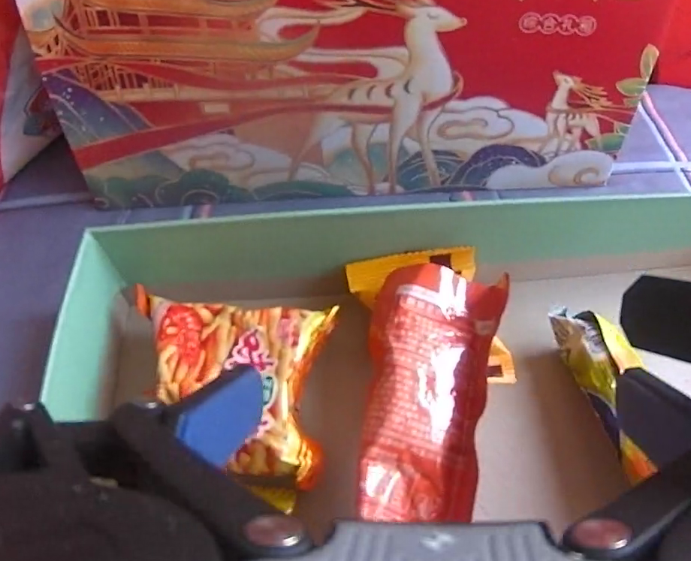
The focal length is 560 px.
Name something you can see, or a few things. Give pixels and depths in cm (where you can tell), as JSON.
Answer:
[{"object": "shallow green cardboard box", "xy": [79, 324], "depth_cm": 21.9}, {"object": "crinkled orange-and-red snack packet", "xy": [229, 354]}, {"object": "narrow yellow-green snack packet", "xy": [589, 354], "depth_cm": 21.8}, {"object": "glossy red snack pouch", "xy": [424, 392], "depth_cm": 20.2}, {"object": "small yellow-orange wrapped sweet", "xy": [366, 276], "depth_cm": 24.6}]

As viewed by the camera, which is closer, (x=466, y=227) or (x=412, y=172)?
(x=466, y=227)

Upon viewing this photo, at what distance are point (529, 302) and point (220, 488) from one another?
21.7 cm

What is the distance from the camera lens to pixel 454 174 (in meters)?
0.310

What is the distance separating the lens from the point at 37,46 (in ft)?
0.742

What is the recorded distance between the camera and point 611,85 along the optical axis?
0.842ft

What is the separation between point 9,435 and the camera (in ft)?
0.286

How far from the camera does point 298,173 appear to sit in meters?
0.305

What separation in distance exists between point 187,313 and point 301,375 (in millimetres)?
57

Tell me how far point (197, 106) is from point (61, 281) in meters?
0.127

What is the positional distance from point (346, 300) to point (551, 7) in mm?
168

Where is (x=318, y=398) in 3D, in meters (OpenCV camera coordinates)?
(-0.012, 0.051, 0.238)

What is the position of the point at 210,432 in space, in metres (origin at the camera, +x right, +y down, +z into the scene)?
(-0.030, 0.032, 0.115)

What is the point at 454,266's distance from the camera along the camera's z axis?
250 mm

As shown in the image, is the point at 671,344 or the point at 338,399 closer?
the point at 671,344

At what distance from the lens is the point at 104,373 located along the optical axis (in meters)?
0.237

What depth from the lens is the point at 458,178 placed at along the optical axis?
31.1cm

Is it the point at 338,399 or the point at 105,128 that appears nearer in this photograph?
the point at 338,399
